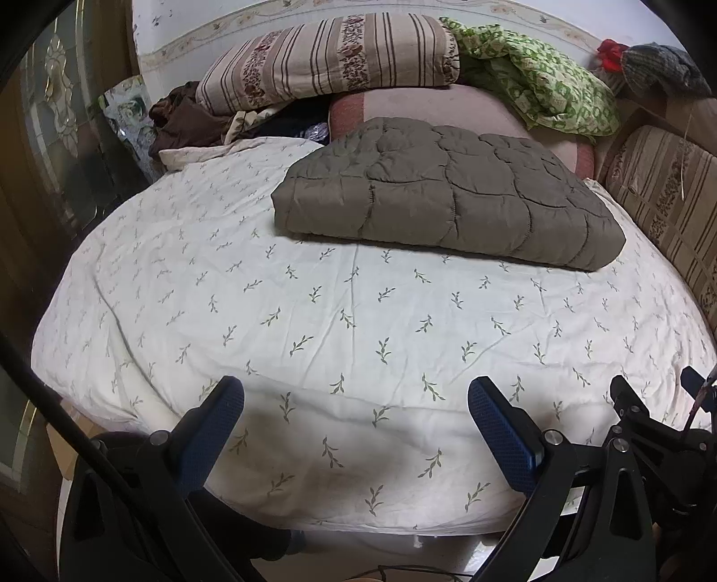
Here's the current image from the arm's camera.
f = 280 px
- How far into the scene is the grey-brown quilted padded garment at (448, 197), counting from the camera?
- approx. 29.0 cm
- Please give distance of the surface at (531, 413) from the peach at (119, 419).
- peach not visible
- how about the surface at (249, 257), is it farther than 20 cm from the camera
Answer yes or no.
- yes
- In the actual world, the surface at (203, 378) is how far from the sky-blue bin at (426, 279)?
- sky-blue bin not found
